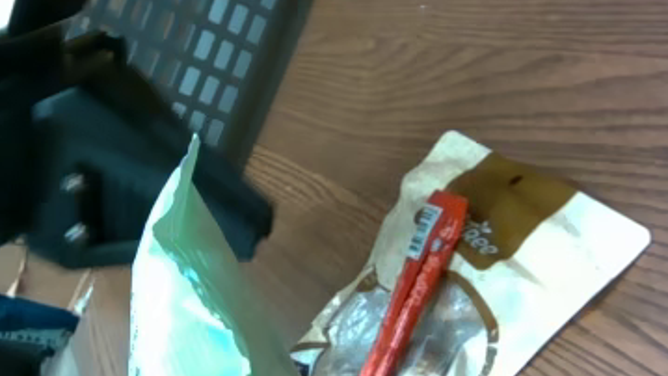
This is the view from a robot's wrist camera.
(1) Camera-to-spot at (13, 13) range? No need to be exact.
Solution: 0.16 m.
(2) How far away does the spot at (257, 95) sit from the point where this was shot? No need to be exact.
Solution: 0.63 m.
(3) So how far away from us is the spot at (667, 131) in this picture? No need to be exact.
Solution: 0.32 m.
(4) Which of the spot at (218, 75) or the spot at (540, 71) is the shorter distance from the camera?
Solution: The spot at (540, 71).
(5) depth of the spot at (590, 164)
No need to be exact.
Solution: 0.34 m.
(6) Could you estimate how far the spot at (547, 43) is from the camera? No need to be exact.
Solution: 0.39 m.
